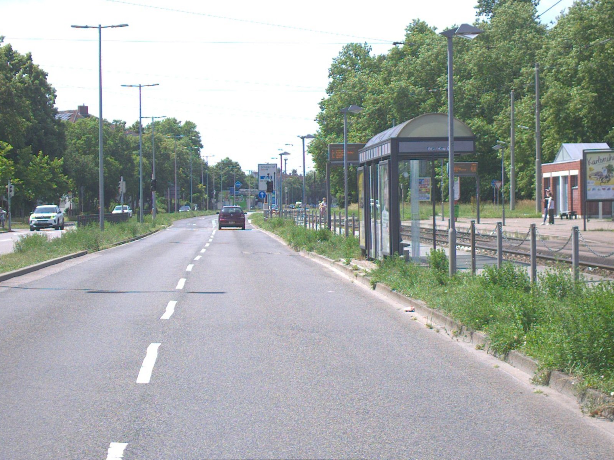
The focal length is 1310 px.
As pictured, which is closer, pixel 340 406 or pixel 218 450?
pixel 218 450

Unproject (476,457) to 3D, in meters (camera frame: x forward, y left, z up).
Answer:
(8.04, -1.03, -1.38)

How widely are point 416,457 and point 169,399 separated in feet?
9.11

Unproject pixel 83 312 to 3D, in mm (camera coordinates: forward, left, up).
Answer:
(17603, 2994, -1104)

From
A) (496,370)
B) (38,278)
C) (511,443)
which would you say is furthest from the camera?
(38,278)

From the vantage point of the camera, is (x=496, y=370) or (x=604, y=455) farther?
(x=496, y=370)

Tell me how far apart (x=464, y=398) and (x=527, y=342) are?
2.38m

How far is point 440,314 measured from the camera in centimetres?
1693

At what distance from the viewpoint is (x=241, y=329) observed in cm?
1561

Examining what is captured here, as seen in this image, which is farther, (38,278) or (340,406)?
(38,278)

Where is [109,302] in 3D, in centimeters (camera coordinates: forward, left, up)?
(1914, 288, -105)

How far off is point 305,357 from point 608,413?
13.1 ft

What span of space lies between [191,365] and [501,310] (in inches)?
155

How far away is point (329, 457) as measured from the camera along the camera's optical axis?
7950 millimetres

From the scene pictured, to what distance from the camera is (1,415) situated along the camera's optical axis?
31.0 feet

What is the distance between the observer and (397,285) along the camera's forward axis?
21.8 meters

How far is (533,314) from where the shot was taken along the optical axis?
12.8 metres

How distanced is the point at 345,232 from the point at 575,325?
3046cm

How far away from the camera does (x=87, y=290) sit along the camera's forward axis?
2174 centimetres

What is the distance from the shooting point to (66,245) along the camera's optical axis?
37.2 metres

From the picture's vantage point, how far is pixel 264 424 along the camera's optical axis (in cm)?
895

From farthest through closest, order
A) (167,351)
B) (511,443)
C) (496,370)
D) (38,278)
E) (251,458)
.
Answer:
1. (38,278)
2. (167,351)
3. (496,370)
4. (511,443)
5. (251,458)

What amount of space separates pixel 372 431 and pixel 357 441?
0.34 metres
